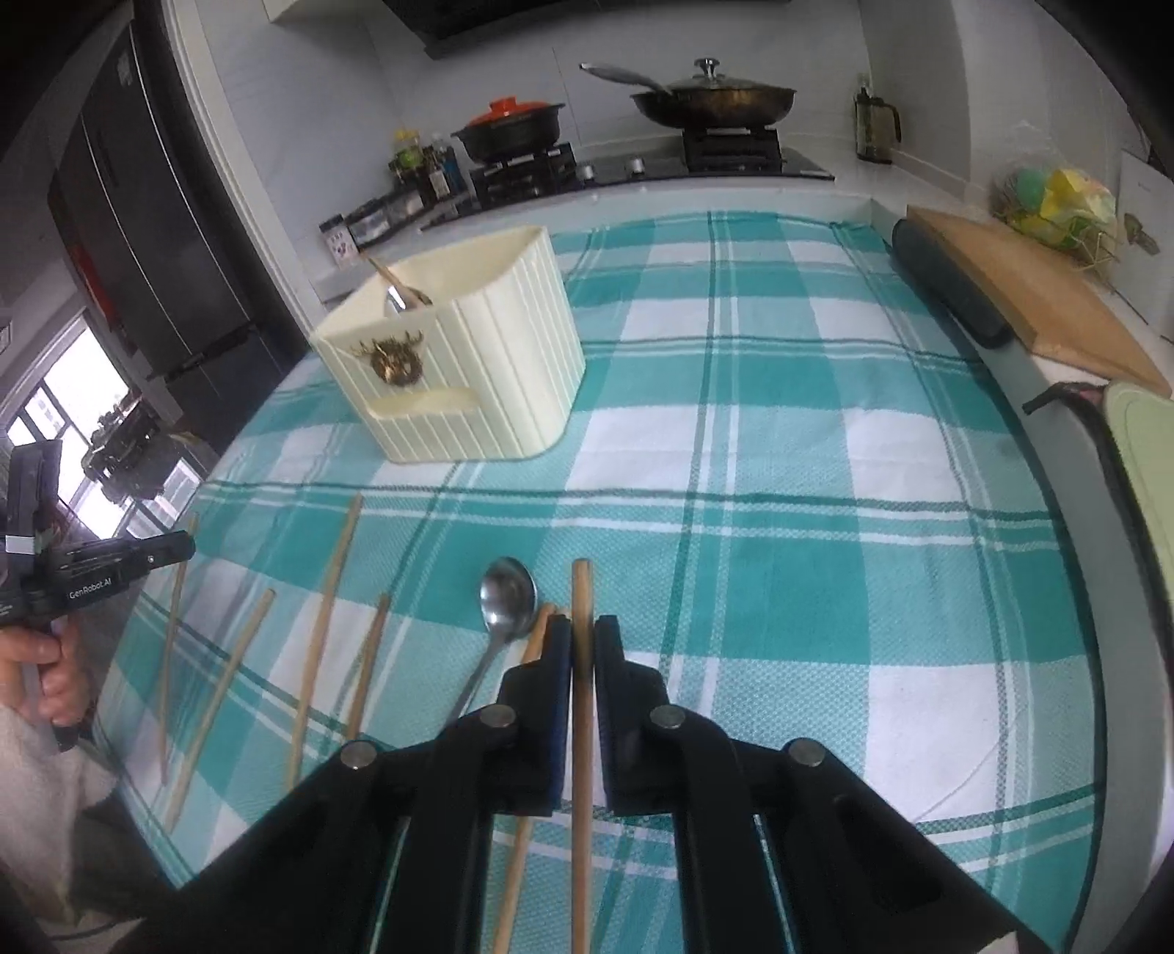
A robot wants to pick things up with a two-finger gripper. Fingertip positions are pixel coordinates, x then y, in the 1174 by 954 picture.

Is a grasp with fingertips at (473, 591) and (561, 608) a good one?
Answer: Yes

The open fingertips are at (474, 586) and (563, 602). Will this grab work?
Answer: Yes

